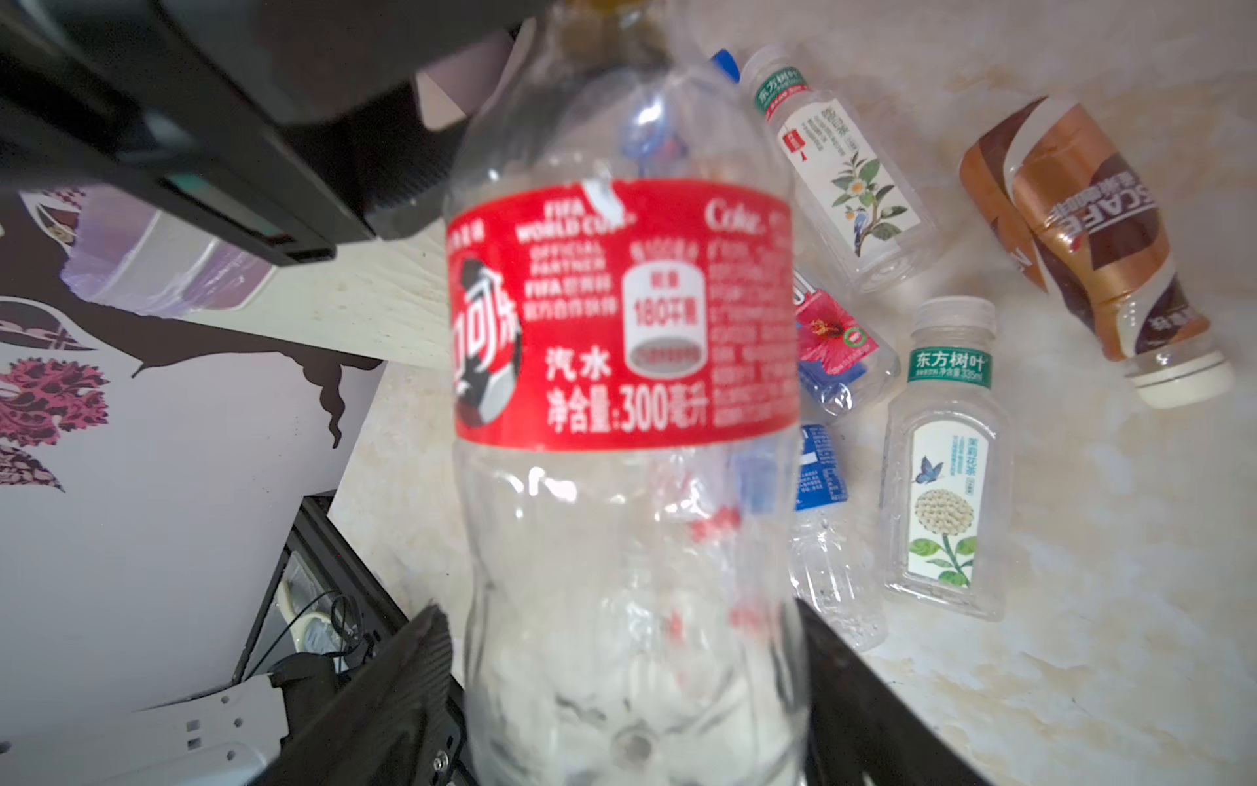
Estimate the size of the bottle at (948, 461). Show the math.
Physical size ≈ 16.0 cm
Edges: (937, 604), (961, 297)
Size in the image = √((961 − 937)² + (604 − 297)²) = 308 px
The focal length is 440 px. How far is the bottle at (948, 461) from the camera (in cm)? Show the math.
Depth = focal length × physical size / size in the image = 440 × 16.0 / 308 = 22.9 cm
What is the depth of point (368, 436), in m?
0.598
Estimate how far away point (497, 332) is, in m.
0.064
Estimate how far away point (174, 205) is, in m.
0.070
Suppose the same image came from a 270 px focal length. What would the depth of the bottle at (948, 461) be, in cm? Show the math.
Depth = focal length × physical size / size in the image = 270 × 16.0 / 308 = 14.0 cm
